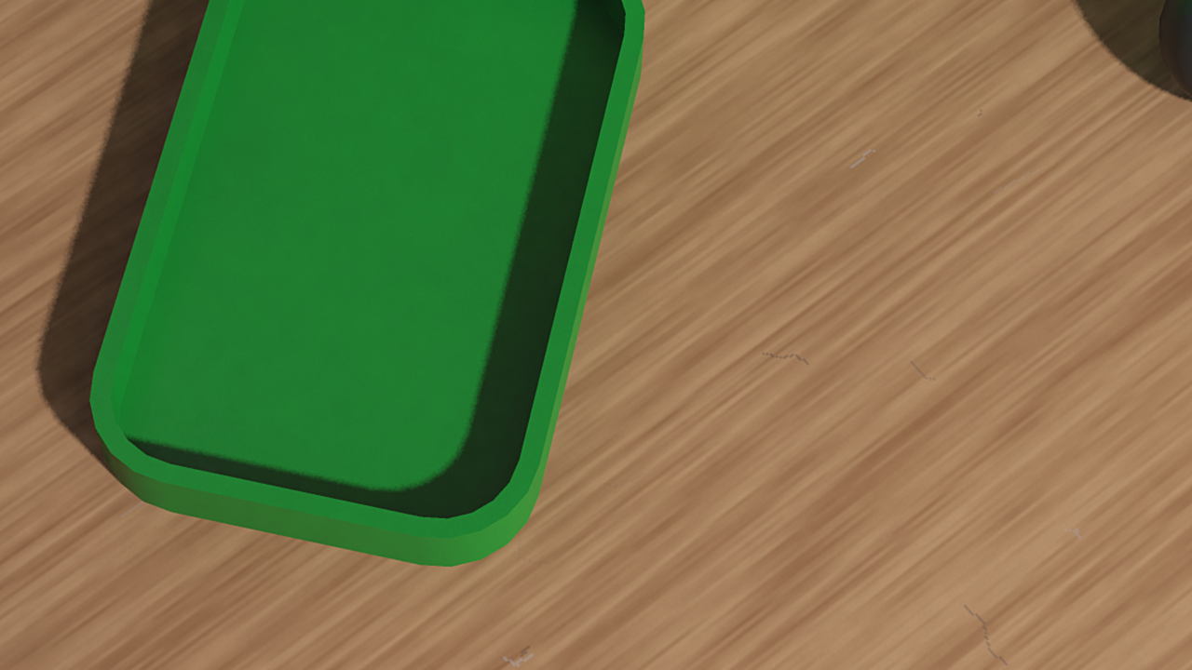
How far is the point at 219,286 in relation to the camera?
787mm

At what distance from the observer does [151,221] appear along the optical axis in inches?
30.57

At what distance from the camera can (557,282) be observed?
79.0 cm

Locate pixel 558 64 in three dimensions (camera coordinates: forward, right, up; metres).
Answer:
(0.816, -0.010, 0.070)

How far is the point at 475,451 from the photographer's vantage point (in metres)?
0.770

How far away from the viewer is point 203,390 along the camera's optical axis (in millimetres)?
776

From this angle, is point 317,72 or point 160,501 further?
point 317,72

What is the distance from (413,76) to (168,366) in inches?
3.95

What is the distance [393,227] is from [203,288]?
5.0cm

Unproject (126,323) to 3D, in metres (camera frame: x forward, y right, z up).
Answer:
(0.765, -0.113, 0.003)

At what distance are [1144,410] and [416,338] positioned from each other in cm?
18.1

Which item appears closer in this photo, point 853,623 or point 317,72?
point 853,623

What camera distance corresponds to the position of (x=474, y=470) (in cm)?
76.8

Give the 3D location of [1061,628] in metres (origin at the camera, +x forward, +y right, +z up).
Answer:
(0.758, 0.111, -0.070)

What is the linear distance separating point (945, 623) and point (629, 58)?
0.163m

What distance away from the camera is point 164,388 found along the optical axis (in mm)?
776

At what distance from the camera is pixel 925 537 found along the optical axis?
0.767 m

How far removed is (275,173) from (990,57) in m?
0.187

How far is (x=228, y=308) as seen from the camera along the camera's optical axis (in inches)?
30.90

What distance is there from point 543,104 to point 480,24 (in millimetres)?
29
